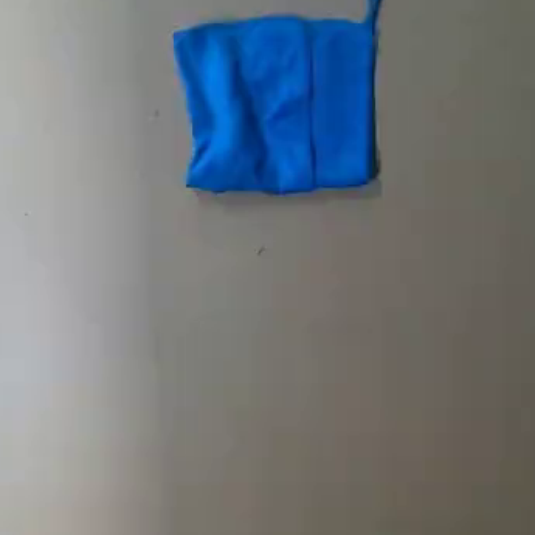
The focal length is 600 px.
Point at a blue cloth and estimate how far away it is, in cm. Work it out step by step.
Position in the image: (279, 86)
Opposite edges: (184, 92), (373, 75)
Apparent span = √((373 − 184)² + (92 − 75)²) = 190 px
Real span ≈ 16.8 cm
Distance = focal length × real span / apparent span = 600 × 16.8 / 190 = 53.1 cm
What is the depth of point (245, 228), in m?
0.570
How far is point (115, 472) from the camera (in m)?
0.631
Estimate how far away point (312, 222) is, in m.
0.567
